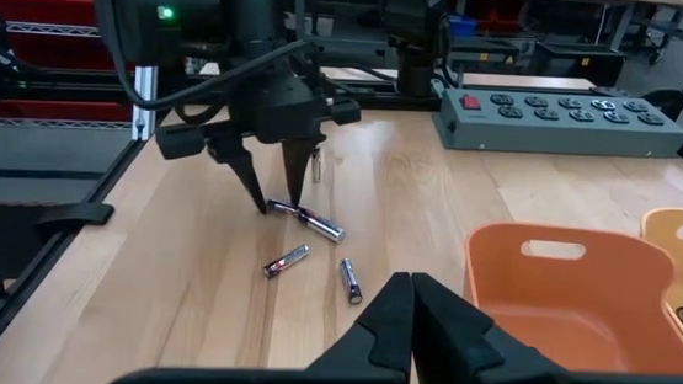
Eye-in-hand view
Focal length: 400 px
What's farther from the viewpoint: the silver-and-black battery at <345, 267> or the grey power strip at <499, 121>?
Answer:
That would be the grey power strip.
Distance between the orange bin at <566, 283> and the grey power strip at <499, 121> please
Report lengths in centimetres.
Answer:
~27.2 cm
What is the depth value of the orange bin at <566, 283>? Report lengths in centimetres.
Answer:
30.0 cm, roughly.
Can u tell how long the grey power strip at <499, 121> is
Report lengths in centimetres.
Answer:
33.2 cm or so.
